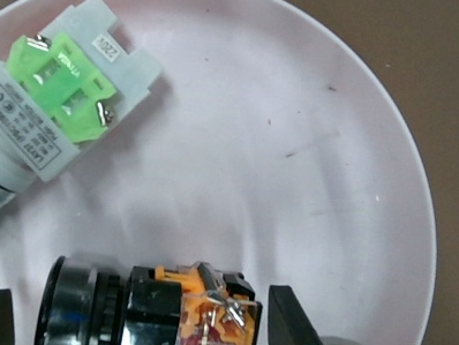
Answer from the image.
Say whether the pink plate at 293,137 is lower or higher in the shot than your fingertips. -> higher
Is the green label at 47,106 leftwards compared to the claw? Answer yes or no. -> yes
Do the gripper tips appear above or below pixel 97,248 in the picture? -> below
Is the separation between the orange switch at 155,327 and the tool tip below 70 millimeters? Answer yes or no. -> yes
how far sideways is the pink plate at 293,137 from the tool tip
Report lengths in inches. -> right by 2.1
